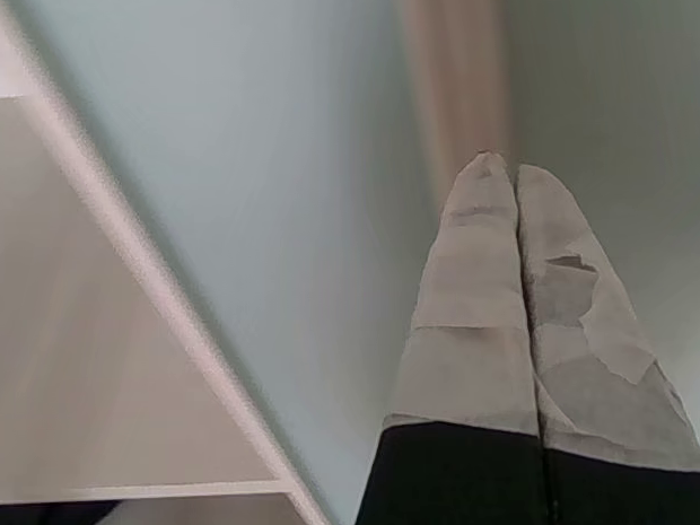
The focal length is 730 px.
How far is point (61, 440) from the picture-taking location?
556mm

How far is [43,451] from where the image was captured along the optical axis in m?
0.55

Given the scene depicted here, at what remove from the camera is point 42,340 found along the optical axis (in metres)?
0.62

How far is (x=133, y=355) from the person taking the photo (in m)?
0.60

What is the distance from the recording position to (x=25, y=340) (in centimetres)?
62.9

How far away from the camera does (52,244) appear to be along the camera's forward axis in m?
0.70

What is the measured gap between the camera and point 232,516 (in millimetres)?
986

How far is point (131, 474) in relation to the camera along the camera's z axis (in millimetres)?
525

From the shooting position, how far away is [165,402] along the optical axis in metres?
0.56
